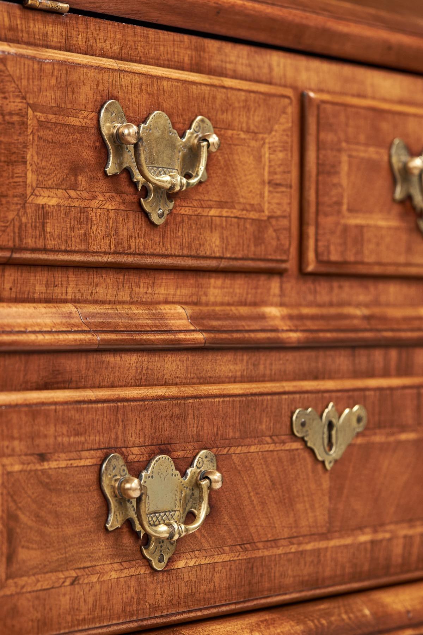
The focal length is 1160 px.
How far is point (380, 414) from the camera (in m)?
0.777
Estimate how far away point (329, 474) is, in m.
0.752
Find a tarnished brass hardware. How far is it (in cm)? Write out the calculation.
Position in the image: (157, 154)
Edges: (99, 125), (205, 180)
Apparent span = sqrt((205 - 99)**2 + (180 - 125)**2) = 119 px
Physical span ~ 7.0 cm
Depth = focal length * physical span / apparent span = 1160 * 7.0 / 119 = 68.2 cm
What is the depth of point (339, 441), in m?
0.754
